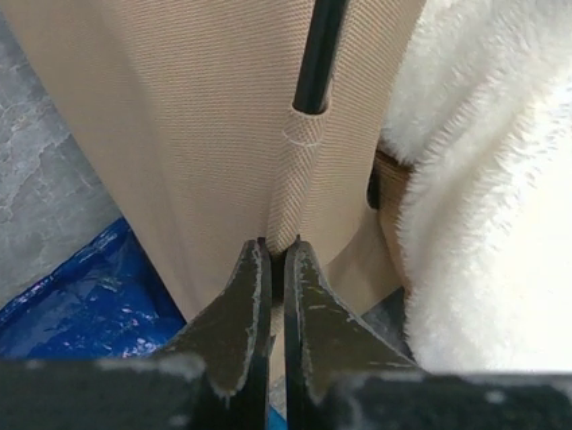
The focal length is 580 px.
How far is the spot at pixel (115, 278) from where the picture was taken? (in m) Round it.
0.29 meters.
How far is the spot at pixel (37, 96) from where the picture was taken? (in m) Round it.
0.32 meters.
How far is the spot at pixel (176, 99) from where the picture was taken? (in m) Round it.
0.16 meters.
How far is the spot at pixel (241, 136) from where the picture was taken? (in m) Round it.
0.15 meters.
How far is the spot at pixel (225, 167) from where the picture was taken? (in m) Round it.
0.16 meters.
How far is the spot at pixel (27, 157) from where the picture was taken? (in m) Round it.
0.31 meters.
